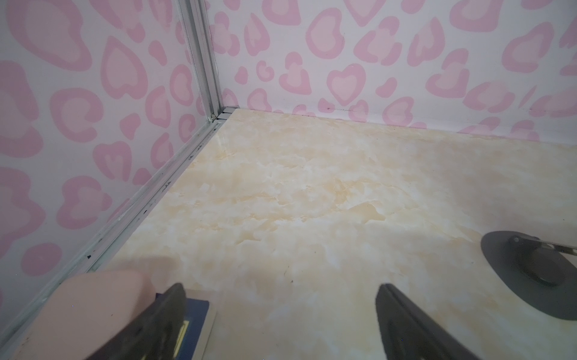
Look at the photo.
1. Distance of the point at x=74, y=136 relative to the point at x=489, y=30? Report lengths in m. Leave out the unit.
0.599
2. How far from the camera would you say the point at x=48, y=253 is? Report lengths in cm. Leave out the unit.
23.3
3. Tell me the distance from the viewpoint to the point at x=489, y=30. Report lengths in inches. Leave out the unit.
12.2
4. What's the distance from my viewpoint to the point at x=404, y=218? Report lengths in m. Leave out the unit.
0.243
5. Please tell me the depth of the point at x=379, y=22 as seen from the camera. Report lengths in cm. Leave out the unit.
33.5
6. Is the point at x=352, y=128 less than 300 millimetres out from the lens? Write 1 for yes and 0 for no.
0
